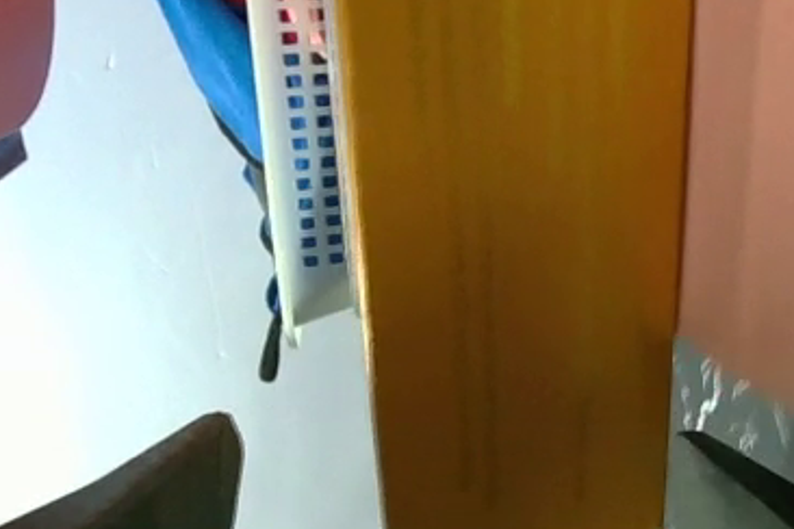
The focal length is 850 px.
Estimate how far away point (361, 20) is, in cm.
9.6
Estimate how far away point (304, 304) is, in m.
0.457
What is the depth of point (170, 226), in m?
0.838
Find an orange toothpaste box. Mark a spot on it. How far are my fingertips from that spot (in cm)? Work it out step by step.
Where the fingertips would meet: at (445, 438), depth ≈ 14.9 cm
Orange toothpaste box: at (513, 233), depth ≈ 10.4 cm
Ahead = object depth − fingertip depth = 10.4 − 14.9 = -4.5 cm
Right of the fingertips ≈ 0.9 cm
Down from the fingertips ≈ -3.1 cm
Distance = √(ahead² + right² + down²) = √((-4.5)² + 0.9² + (-3.1)²) = 5.5 cm
